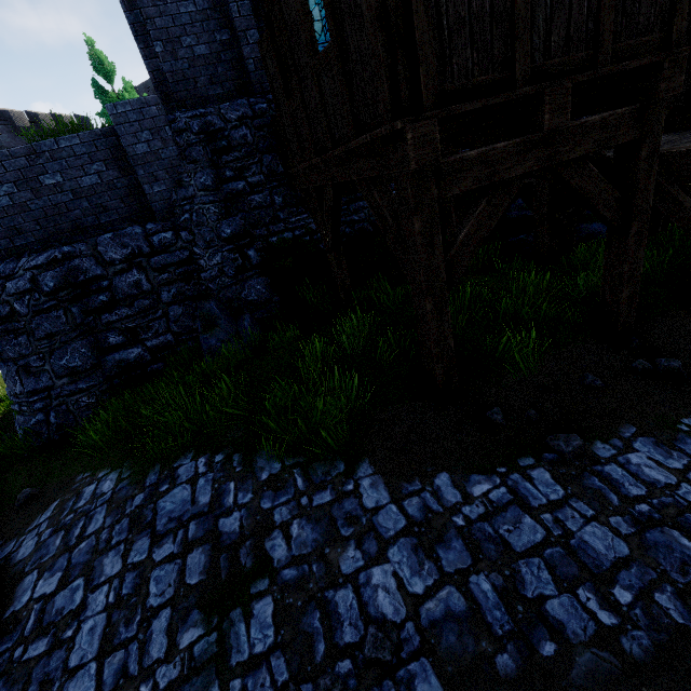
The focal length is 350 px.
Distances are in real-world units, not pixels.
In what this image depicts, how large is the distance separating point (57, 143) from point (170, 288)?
347 cm

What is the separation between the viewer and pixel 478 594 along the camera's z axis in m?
2.61

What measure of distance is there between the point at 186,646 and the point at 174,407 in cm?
366

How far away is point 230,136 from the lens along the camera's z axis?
793 cm

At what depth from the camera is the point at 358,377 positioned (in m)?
4.90

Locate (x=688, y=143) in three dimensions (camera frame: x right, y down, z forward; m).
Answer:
(5.65, -3.33, 5.69)

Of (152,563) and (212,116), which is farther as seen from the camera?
(212,116)

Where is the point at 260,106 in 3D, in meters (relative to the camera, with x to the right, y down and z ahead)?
(-1.98, -5.58, 8.06)

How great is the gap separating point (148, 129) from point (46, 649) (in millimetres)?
8392

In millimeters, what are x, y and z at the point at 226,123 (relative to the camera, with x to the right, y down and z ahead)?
(-2730, -5077, 7906)

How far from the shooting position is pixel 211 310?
7.55 m

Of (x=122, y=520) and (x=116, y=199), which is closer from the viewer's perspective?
(x=122, y=520)

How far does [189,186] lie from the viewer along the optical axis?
25.2 feet

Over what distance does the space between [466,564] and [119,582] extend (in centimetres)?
322

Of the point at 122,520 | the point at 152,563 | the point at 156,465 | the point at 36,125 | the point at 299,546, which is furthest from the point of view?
the point at 36,125

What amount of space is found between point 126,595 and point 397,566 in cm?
252

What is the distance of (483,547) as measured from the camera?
2.86 m

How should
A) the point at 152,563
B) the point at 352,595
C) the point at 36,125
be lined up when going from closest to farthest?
1. the point at 352,595
2. the point at 152,563
3. the point at 36,125

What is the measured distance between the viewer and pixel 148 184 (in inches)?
295

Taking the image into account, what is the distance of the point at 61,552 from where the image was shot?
386cm

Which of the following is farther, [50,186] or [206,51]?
[206,51]

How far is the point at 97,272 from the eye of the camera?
7.33 metres

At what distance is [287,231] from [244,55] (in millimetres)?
3849
